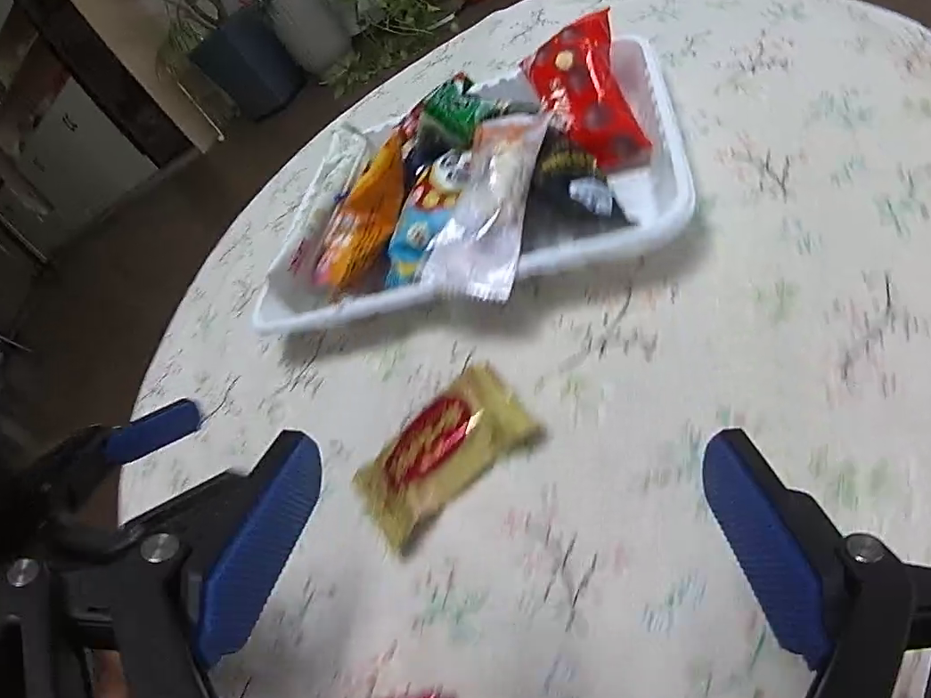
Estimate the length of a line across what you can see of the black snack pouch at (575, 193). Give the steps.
Real size ≈ 3.0 cm
Edges: (561, 213), (597, 164)
Apparent size = √((597 − 561)² + (213 − 164)²) = 61 px
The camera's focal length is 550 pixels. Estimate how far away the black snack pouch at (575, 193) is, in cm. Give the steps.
Distance = focal length × real size ÷ apparent size = 550 × 3.0 ÷ 61 = 27.0 cm
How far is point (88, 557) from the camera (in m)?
0.124
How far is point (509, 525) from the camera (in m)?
0.204
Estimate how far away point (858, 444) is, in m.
0.159
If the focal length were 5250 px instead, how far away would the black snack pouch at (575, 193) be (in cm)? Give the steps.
Distance = focal length × real size ÷ apparent size = 5250 × 3.0 ÷ 61 = 258.2 cm
